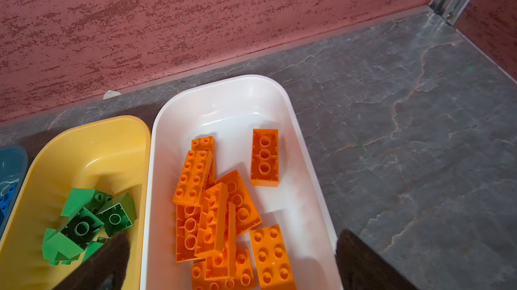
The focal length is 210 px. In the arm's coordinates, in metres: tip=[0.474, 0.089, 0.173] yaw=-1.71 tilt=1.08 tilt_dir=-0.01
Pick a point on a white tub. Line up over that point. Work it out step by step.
White tub: at (225, 94)
Spot straight below the gripper: (260, 261)
Gap right in the image ≈ -0.027 m
Gap up in the image ≈ 0.177 m
Image right, in the arm's axes = (cos(yaw), sin(yaw)) = (cos(-1.71), sin(-1.71)) = (-0.139, -0.990)
Image up, in the arm's axes = (-sin(yaw), cos(yaw)) = (0.990, -0.139)
Move = gap right × image right + gap up × image up = -0.027 × (-0.139, -0.990) + 0.177 × (0.990, -0.139) = (0.179, 0.002) m
New position = tip + move = (0.474, 0.089) + (0.179, 0.002) = (0.653, 0.091) m
Length of the move = √(0.179² + 0.002²) = 0.179 m
Already lined up (within 0.02 m)? 0.179 ≥ 0.02, so no
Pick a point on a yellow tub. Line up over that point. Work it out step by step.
Yellow tub: at (76, 144)
Spot straight below the gripper: (260, 261)
Gap right in the image ≈ -0.240 m
Gap up in the image ≈ 0.136 m
Image right, in the arm's axes = (cos(yaw), sin(yaw)) = (cos(-1.71), sin(-1.71)) = (-0.139, -0.990)
Image up, in the arm's axes = (-sin(yaw), cos(yaw)) = (0.990, -0.139)
Move = gap right × image right + gap up × image up = -0.240 × (-0.139, -0.990) + 0.136 × (0.990, -0.139) = (0.168, 0.219) m
New position = tip + move = (0.474, 0.089) + (0.168, 0.219) = (0.642, 0.308) m
Length of the move = √(0.168² + 0.219²) = 0.276 m
Already lined up (within 0.02 m)? 0.276 ≥ 0.02, so no
